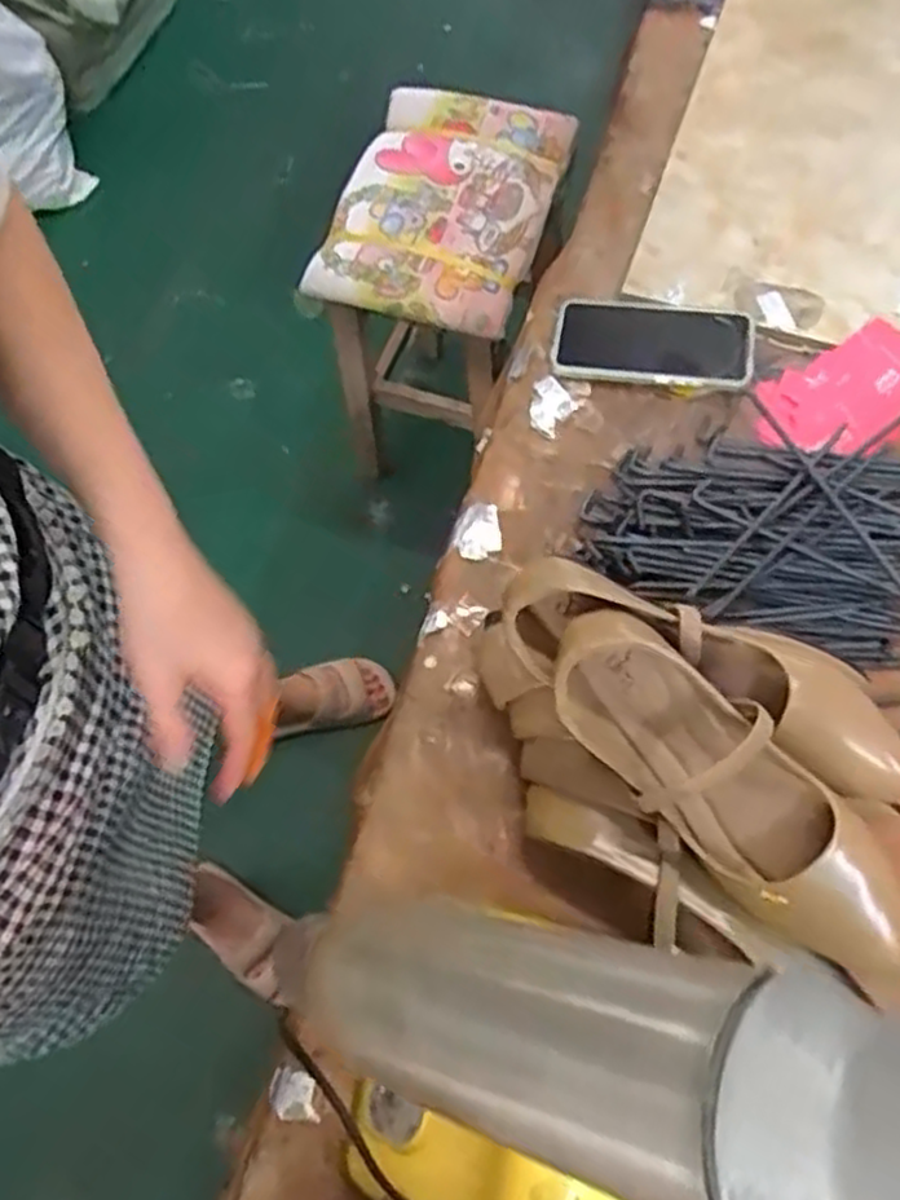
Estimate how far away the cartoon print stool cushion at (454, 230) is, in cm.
109.0
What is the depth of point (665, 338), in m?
0.75
